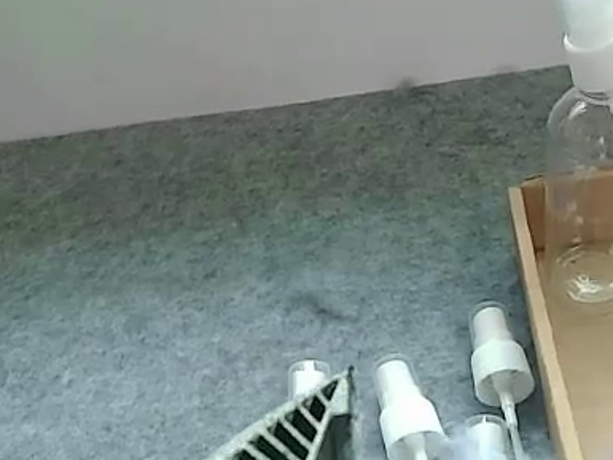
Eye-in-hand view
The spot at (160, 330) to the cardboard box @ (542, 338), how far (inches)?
Best guess: 7.5 inches.

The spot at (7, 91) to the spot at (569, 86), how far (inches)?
Best guess: 14.2 inches.

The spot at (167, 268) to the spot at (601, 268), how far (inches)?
Best guess: 8.6 inches.

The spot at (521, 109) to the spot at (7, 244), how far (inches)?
Best guess: 12.2 inches.

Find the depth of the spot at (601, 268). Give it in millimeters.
Approximately 297 millimeters.

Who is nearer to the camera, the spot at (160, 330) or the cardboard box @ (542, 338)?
The cardboard box @ (542, 338) is closer.

